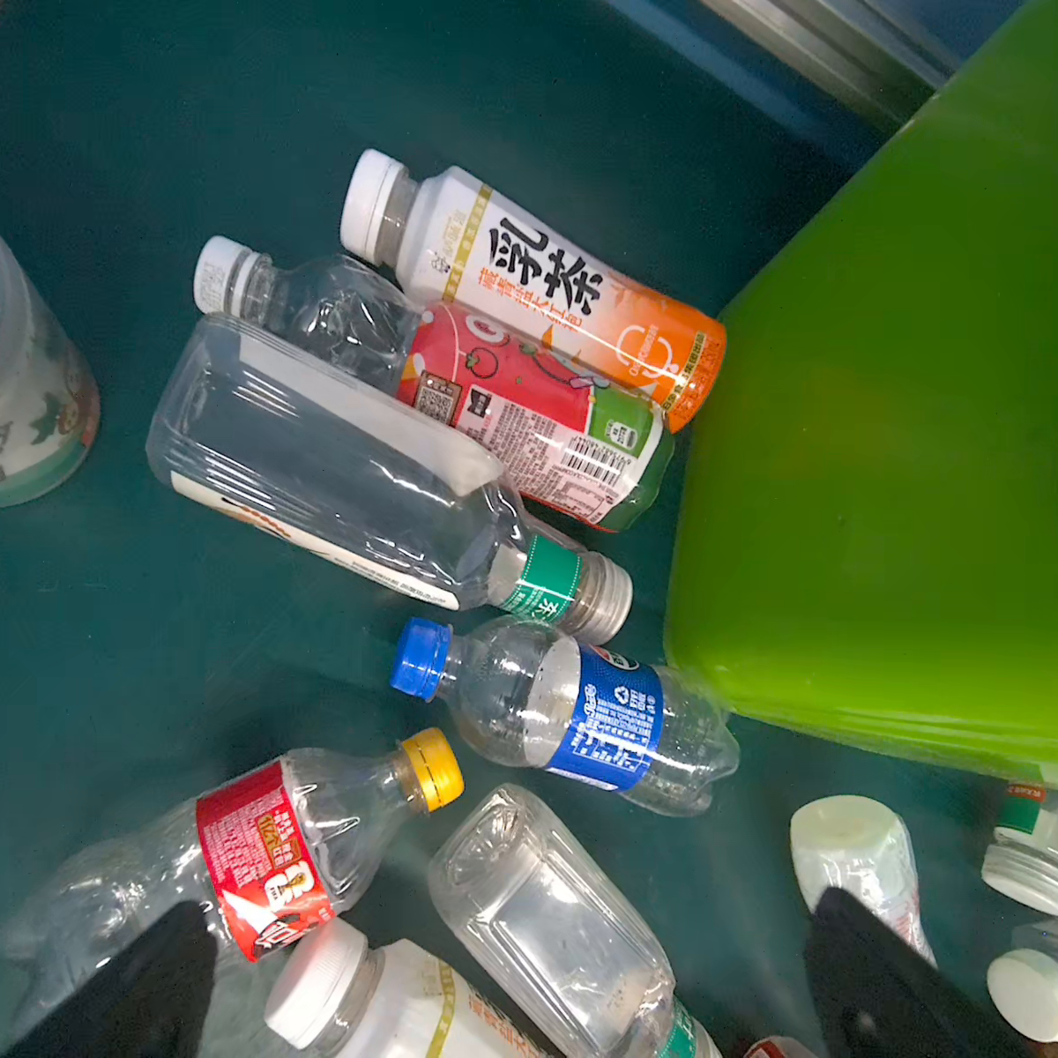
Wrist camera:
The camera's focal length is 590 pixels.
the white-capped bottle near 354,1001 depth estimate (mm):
218
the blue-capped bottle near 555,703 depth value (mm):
240
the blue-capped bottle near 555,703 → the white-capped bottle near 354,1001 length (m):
0.125
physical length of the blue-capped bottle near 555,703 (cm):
15.5
